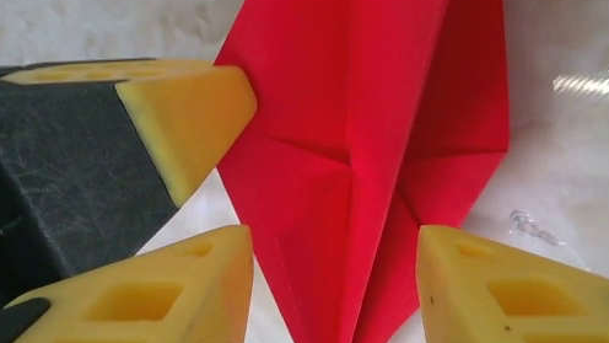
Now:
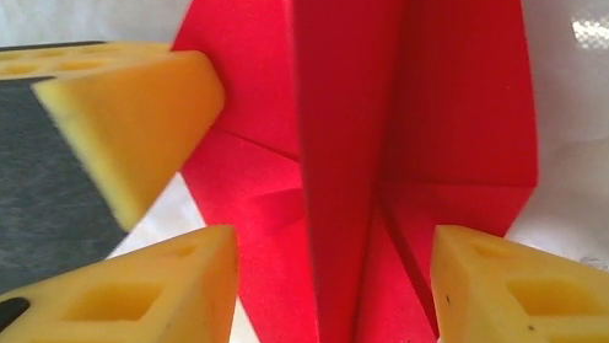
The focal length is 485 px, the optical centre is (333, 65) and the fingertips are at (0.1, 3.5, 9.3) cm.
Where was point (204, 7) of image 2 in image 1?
[241, 32]
